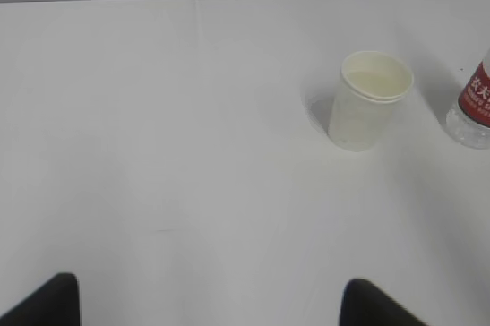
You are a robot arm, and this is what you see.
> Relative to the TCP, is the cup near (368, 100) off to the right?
Yes
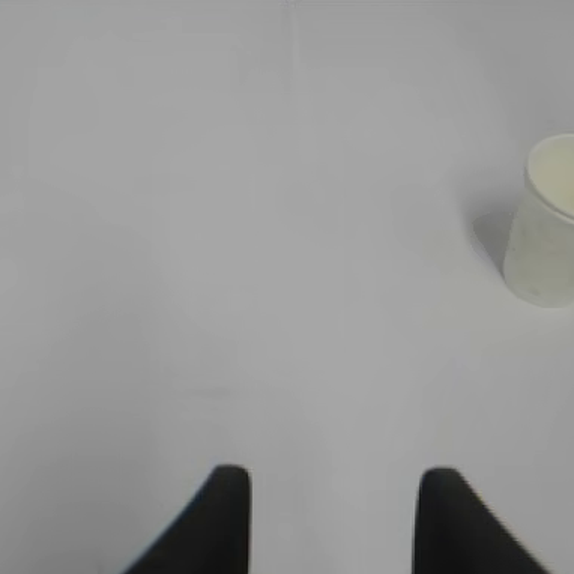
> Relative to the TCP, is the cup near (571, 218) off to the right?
Yes
